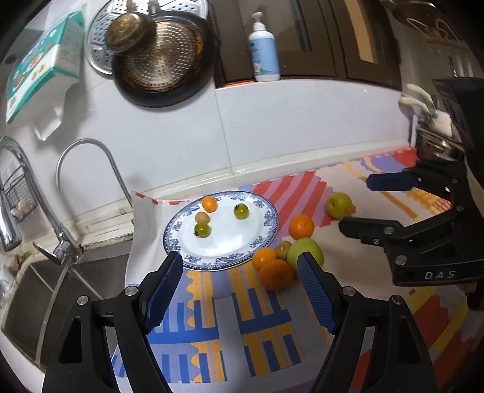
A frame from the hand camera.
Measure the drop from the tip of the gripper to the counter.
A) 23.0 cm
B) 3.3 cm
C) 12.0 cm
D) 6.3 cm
C
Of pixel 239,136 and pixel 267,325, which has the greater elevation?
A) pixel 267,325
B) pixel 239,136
B
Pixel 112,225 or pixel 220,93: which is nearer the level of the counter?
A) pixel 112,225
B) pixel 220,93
A
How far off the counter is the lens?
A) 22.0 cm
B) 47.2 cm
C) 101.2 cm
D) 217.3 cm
A
